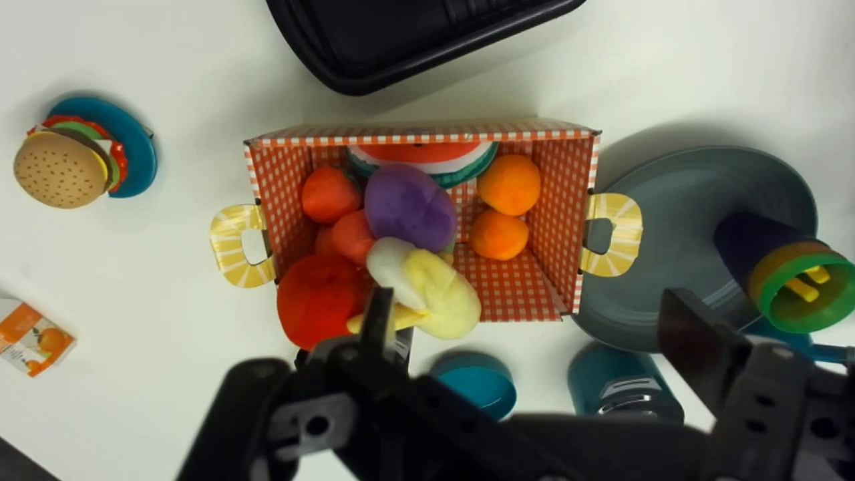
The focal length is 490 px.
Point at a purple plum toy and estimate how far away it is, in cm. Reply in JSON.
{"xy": [410, 208], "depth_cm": 37.2}
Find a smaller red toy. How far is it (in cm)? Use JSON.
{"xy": [329, 195], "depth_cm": 42.2}
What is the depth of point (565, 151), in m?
0.40
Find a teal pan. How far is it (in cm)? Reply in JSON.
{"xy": [477, 384], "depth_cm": 62.0}
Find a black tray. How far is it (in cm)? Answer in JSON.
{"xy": [373, 39], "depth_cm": 40.5}
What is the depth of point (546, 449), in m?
0.08
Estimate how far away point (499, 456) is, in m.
0.07
